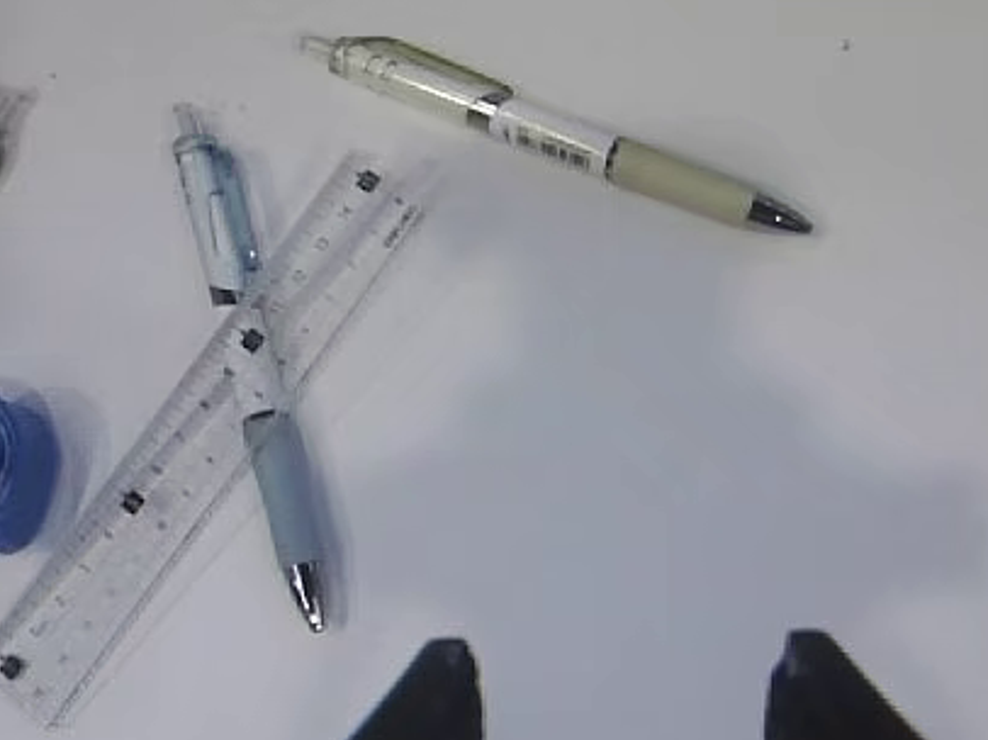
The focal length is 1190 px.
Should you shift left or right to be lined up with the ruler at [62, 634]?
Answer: left
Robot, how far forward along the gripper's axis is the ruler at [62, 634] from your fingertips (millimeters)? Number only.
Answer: 151
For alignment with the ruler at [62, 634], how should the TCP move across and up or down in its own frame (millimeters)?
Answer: left: 133, then down: 97
